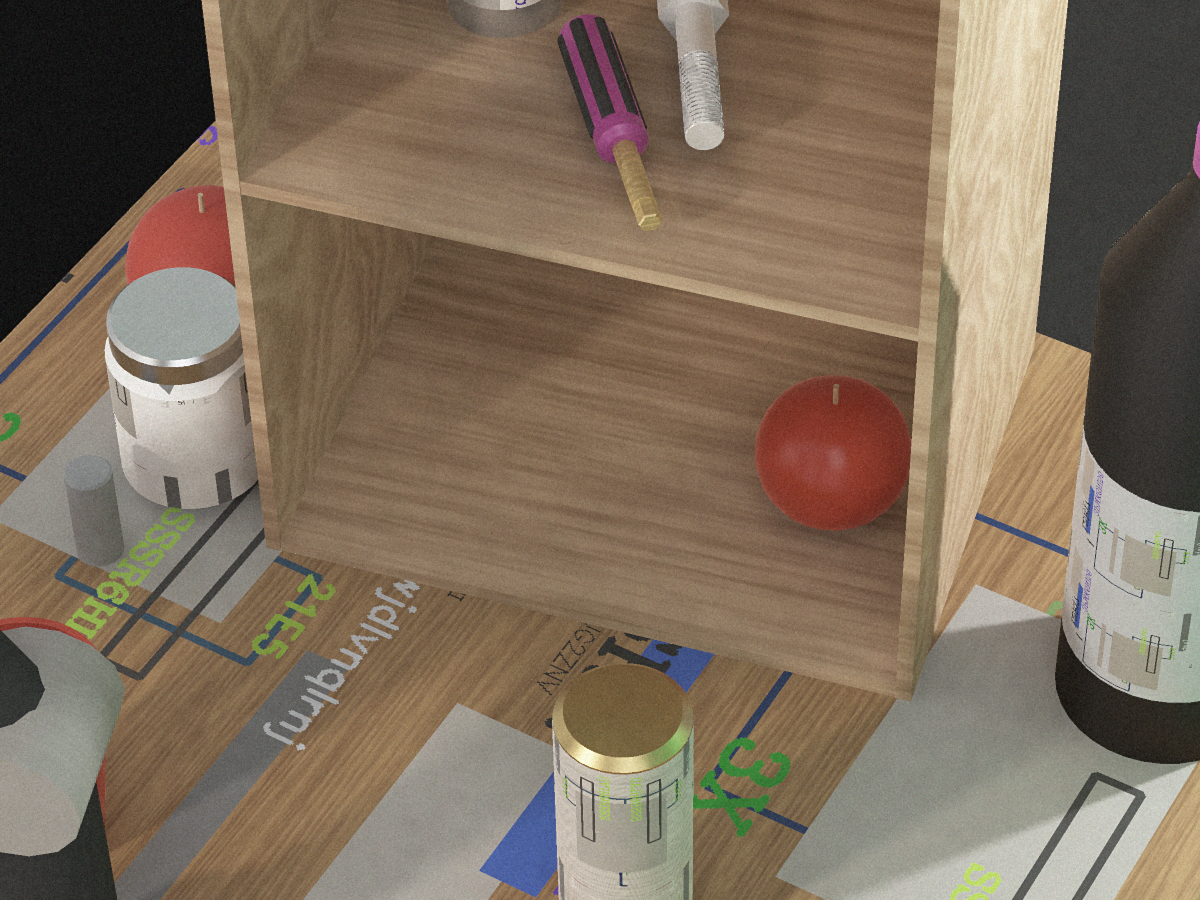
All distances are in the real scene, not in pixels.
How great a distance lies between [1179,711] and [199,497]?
0.436 meters

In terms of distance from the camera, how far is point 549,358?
173.6 centimetres

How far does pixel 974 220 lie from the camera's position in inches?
58.04

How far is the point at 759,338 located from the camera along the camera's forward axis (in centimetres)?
174.2

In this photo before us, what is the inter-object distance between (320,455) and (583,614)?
14.8cm

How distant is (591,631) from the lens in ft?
5.359

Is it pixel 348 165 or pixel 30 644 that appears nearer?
pixel 30 644

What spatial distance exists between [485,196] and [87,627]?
0.284 meters

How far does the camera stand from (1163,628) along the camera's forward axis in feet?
4.982

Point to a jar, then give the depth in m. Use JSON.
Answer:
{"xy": [180, 388], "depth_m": 1.627}

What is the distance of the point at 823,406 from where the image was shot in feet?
5.335

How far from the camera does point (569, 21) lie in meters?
1.540

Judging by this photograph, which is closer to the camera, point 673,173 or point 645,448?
point 673,173

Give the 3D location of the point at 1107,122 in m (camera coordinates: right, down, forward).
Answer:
(0.418, -0.270, 3.149)

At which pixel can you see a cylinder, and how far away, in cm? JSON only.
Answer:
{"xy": [94, 510], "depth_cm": 163.5}

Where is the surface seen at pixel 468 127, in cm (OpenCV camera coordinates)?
(-5.3, -12.9, 152.7)

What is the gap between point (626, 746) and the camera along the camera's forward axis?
4.656 feet

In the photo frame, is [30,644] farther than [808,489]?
No

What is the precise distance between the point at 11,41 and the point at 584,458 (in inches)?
49.44
